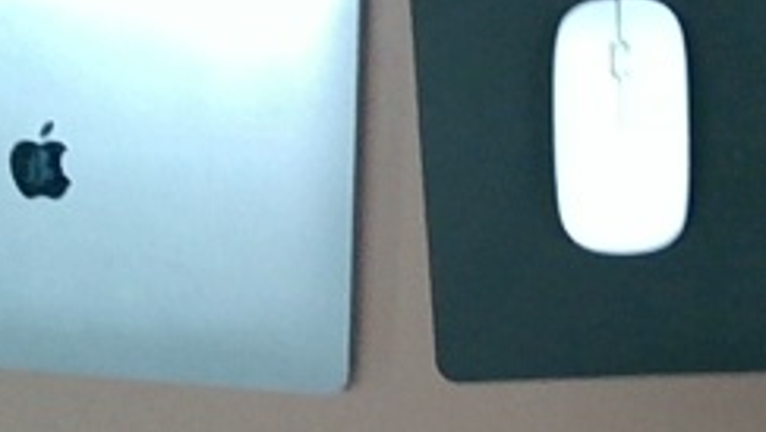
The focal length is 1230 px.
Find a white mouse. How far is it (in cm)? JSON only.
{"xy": [619, 52], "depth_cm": 53.0}
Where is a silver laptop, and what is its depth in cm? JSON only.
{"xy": [36, 146], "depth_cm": 57.4}
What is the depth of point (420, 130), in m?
0.563
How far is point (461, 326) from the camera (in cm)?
57.6
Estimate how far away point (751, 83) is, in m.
0.545
